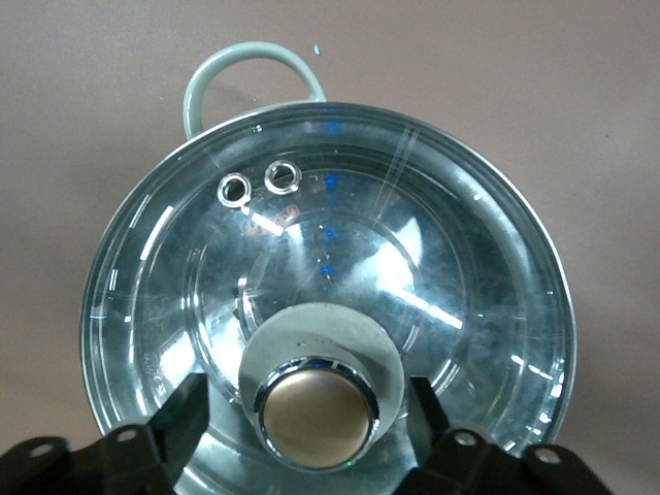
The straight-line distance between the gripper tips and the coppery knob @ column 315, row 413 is 3.4 cm.
